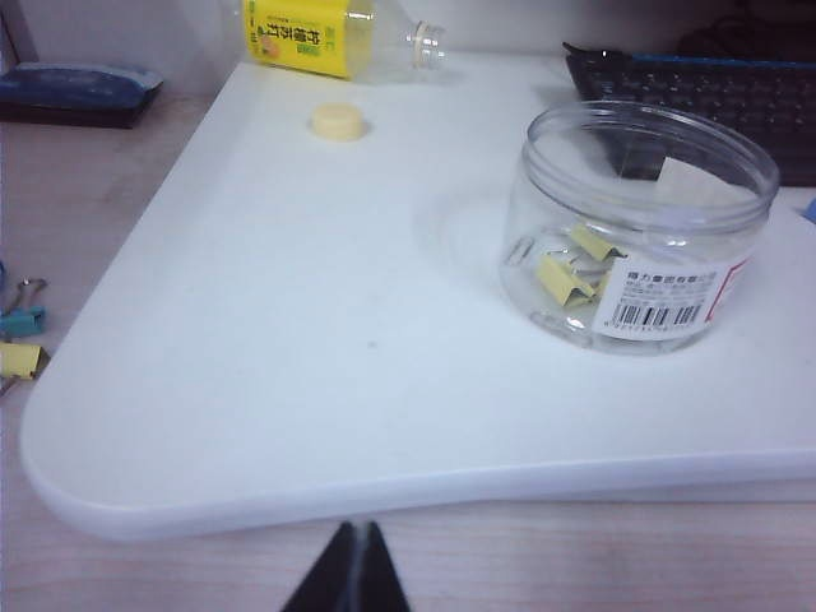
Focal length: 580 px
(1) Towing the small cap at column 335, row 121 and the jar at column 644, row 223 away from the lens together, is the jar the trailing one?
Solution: yes
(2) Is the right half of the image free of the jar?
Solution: no
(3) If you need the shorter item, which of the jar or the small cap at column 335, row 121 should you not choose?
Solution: the jar
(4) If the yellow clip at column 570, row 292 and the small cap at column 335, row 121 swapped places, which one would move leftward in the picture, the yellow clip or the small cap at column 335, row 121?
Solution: the yellow clip
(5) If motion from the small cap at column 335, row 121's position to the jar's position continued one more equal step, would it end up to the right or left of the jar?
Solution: right
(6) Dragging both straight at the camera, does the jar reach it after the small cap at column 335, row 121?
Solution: no
